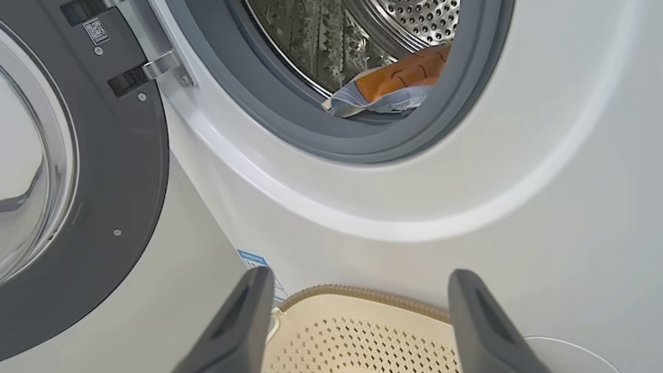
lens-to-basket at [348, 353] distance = 55.1 cm
